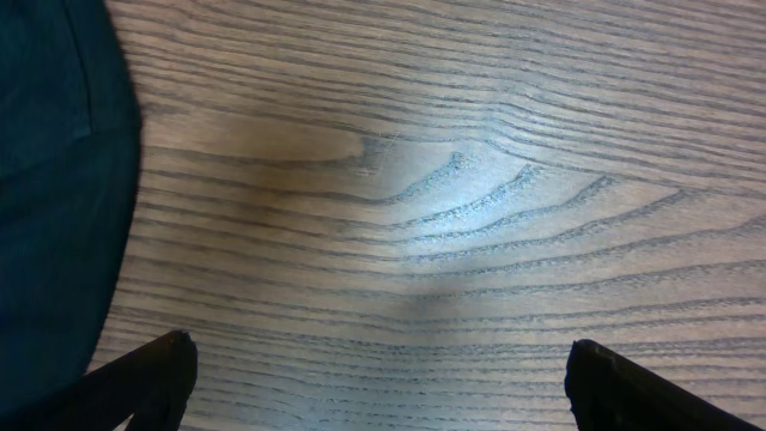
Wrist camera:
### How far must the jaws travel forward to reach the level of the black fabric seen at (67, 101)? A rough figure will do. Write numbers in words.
three inches

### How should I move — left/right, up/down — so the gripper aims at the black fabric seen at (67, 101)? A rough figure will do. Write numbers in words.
five inches to the left, two inches up

